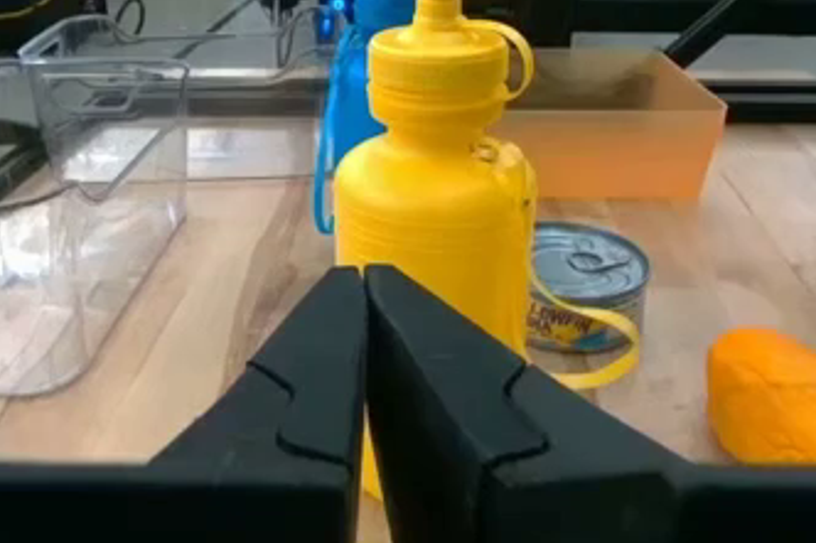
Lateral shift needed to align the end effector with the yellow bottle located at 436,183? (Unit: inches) The side-to-side move that centers the gripper on the yellow bottle located at 436,183 is 1.4 inches right.
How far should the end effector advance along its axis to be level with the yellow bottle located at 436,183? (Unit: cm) Looking down the gripper's axis, the fingertips are behind the yellow bottle located at 436,183 by 14.5 centimetres.
